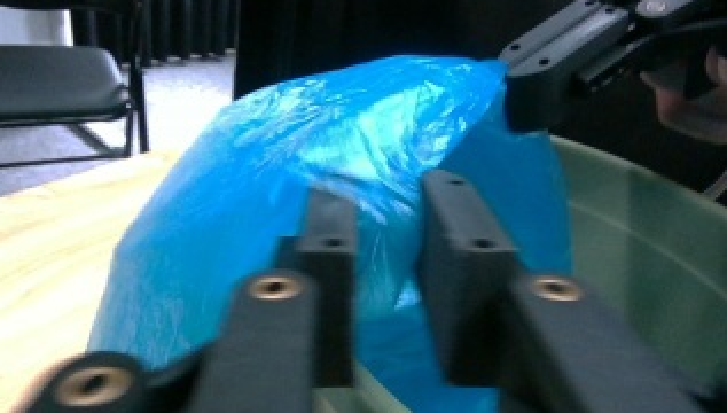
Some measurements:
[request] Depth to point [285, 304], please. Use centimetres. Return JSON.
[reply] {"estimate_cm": 6.8}
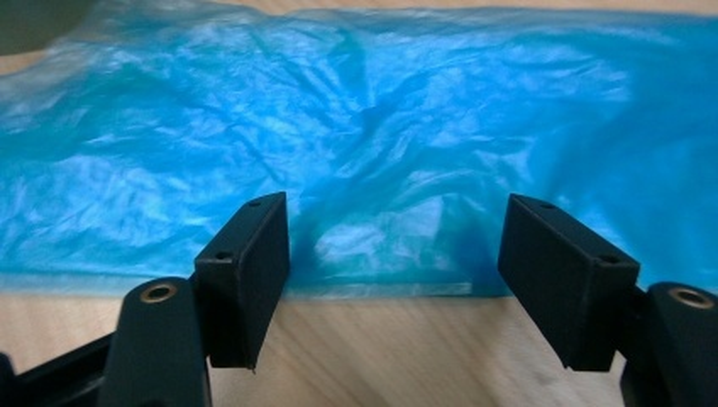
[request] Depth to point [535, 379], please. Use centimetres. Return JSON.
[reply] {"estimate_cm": 12.6}
